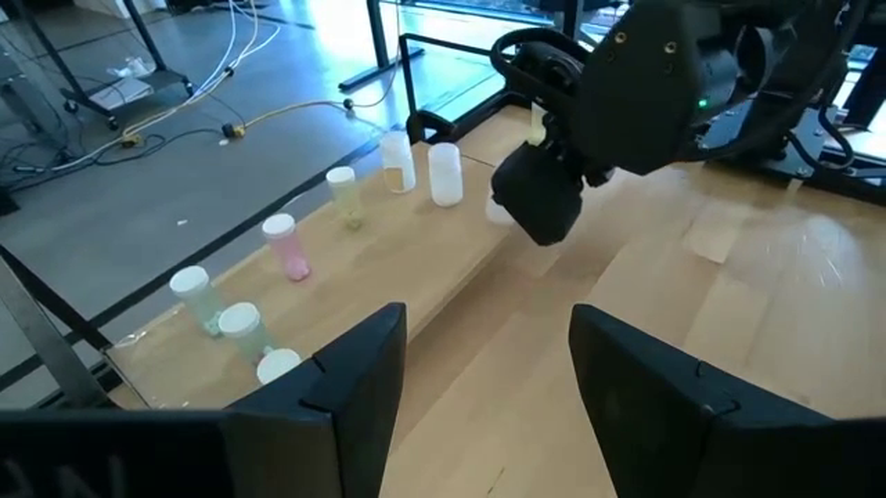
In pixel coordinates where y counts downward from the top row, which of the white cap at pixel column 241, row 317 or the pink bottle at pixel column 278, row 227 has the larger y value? the white cap
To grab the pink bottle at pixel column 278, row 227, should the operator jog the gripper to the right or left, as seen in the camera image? left
